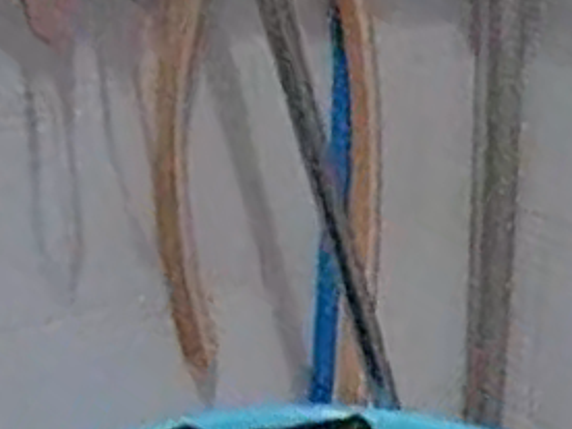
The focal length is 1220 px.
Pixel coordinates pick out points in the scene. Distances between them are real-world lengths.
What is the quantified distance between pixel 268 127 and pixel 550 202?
9.07 inches

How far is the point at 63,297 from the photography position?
0.82 meters

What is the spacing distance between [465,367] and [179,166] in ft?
1.19

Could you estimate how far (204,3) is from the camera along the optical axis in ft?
2.58

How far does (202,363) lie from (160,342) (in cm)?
3.5

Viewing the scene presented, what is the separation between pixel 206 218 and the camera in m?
0.84

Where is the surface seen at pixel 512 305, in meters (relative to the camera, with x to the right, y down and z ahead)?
(0.184, 0.074, 0.979)

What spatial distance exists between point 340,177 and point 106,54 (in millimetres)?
202

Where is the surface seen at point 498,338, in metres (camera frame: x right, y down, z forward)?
(0.176, 0.103, 0.998)

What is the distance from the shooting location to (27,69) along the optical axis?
74.5cm

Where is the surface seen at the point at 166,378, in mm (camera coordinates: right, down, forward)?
(-83, 115, 859)

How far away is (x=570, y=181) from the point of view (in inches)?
35.72

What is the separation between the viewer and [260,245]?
877 millimetres

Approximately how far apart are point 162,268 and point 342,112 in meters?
0.17

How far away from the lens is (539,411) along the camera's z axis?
0.96 meters

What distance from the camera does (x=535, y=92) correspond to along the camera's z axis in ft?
2.98

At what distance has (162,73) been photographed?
30.92 inches
